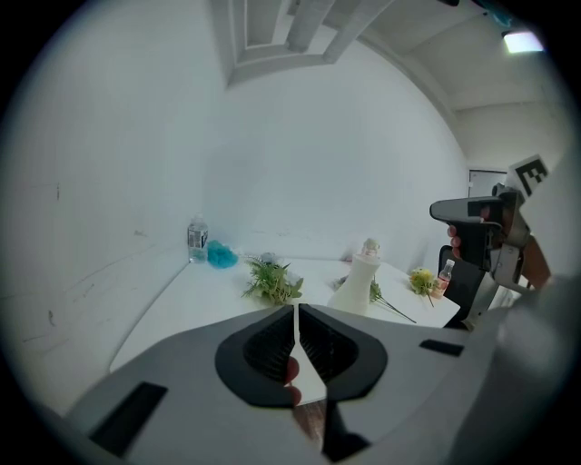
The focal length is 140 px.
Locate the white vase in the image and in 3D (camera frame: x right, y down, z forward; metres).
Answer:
(356,285), at (0.127, 0.104, 0.255)

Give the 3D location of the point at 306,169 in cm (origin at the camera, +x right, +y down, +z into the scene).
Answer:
(6.3, -32.2, 63.9)

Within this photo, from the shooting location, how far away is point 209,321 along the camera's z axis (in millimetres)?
253

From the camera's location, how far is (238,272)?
19.22 inches

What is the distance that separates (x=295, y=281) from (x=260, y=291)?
0.107 m

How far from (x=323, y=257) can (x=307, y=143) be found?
622 millimetres

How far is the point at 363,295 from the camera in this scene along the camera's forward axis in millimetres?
252

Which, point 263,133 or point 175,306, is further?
point 263,133

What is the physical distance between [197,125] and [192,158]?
0.123 metres

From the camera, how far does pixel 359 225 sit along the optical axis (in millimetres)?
797

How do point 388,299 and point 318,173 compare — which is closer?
point 388,299

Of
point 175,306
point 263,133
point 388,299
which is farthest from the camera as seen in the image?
point 263,133

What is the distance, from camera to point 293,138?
0.585 m

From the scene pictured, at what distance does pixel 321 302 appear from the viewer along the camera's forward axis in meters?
0.402

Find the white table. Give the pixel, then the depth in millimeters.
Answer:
[187,300], 290 millimeters

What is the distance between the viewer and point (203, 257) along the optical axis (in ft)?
1.612

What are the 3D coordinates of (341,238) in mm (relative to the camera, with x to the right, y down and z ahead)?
(286, 24, 788)

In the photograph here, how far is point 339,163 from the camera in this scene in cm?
66.9

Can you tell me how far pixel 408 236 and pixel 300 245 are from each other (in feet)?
3.176
